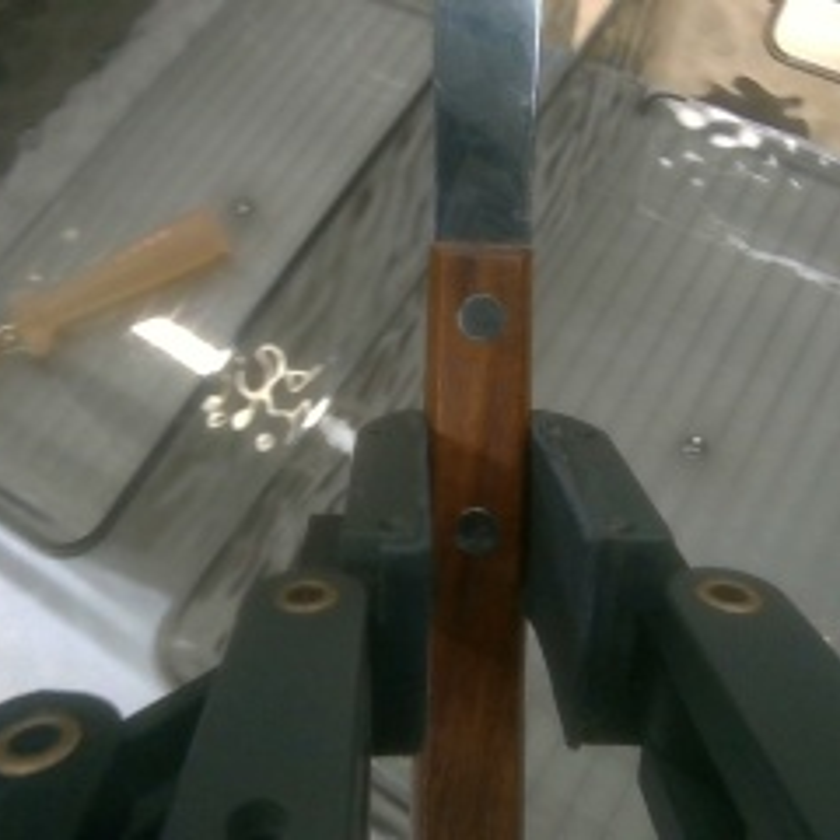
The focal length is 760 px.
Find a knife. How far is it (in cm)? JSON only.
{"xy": [477, 313], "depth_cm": 8.2}
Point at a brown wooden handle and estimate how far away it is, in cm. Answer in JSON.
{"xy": [183, 246], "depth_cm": 26.3}
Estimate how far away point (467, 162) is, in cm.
8.3
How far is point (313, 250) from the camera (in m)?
0.186
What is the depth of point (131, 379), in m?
0.262
